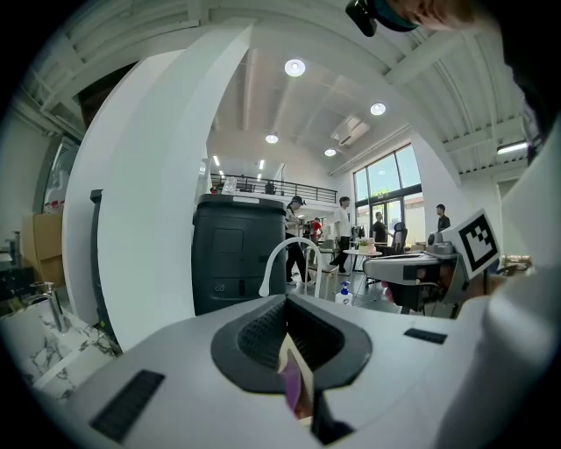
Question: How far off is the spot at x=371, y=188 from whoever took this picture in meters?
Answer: 4.88 m.

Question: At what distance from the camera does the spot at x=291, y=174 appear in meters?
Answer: 5.70 m.

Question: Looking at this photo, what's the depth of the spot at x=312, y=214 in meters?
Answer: 6.26 m.

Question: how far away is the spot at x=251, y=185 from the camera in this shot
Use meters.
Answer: 5.51 m.

